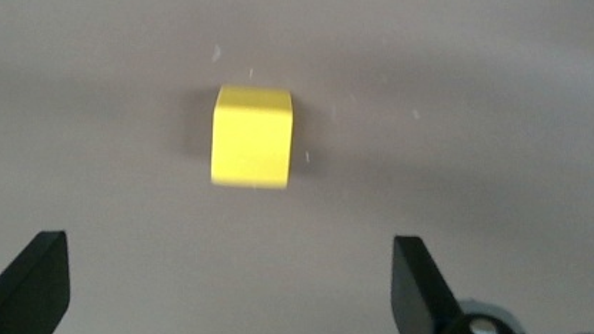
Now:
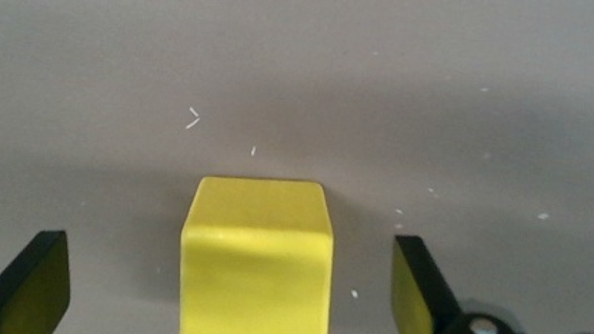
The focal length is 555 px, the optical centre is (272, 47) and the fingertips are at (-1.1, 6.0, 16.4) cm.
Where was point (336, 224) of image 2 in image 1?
[297, 115]
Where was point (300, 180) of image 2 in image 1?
[278, 89]
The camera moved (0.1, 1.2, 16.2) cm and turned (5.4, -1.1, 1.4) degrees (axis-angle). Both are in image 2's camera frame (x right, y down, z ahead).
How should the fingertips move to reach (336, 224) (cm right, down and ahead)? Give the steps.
Same point in image 1: (297, 115)
Lens distortion: small
Corrected for the turn = (297, 115) rotated by (-5.4, 1.1, -1.4) degrees = (311, 168)
Shift in y = 168 - 224 = -56 px
Pixels from centre = 168 - 47 = 121 px
Depth = (focal length × move down - pixels from centre × move ahead) / shift = (555 × 1.2 - 121 × 16.2) / (-56) = (666 - 1960.2) / (-56) = -1294.2 / (-56) = 23.1 cm
Right of the camera = (x - centre x) × depth / focal length = (336 - 272) × 23.1 / 555 = 2.7 cm
Down from the camera = (y - centre y) × depth / focal length = (224 - 47) × 23.1 / 555 = 7.4 cm
From the fingertips = (right, down, depth) - fingertips = (2.7, 7.4, 23.1) - (-1.1, 6.0, 16.4) = (3.8, 1.4, 6.7) cm
If I closed now, would that point be between the fingertips? no
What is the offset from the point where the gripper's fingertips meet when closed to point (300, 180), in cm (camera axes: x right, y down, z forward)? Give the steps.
Same point in image 1: (278, 89)
Lens distortion: small
Corrected for the turn = (278, 89) rotated by (-5.4, 1.1, -1.4) degrees = (290, 142)
Shift in y = 142 - 180 = -38 px
Pixels from centre = 142 - 47 = 95 px
Depth = (focal length × move down - pixels from centre × move ahead) / shift = (555 × 1.2 - 95 × 16.2) / (-38) = (666 - 1539) / (-38) = -873 / (-38) = 23.0 cm
Right of the camera = (x - centre x) × depth / focal length = (300 - 272) × 23.0 / 555 = 1.2 cm
Down from the camera = (y - centre y) × depth / focal length = (180 - 47) × 23.0 / 555 = 5.5 cm
From the fingertips = (right, down, depth) - fingertips = (1.2, 5.5, 23.0) - (-1.1, 6.0, 16.4) = (2.3, -0.5, 6.6) cm
If I closed now, would that point be between the fingertips? no
